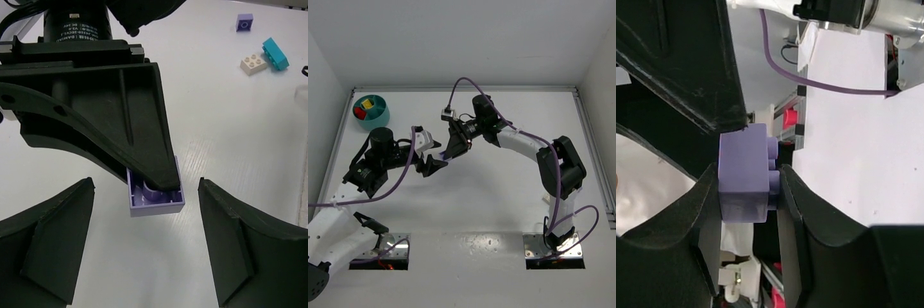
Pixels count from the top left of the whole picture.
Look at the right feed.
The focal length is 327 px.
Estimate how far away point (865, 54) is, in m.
0.58
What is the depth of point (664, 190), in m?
1.06
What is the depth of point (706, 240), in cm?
8.3
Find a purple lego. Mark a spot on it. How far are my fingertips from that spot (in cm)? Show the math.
Where the fingertips would meet: pixel (750, 168), depth ≈ 14.9 cm
Purple lego: pixel (744, 176), depth ≈ 12.0 cm
Ahead = object depth - fingertip depth = 12.0 - 14.9 = -2.9 cm
Right of the fingertips ≈ -0.2 cm
Down from the fingertips ≈ -0.1 cm
Distance = √(ahead² + right² + down²) = √((-2.9)² + (-0.2)² + (-0.1)²) = 2.9 cm
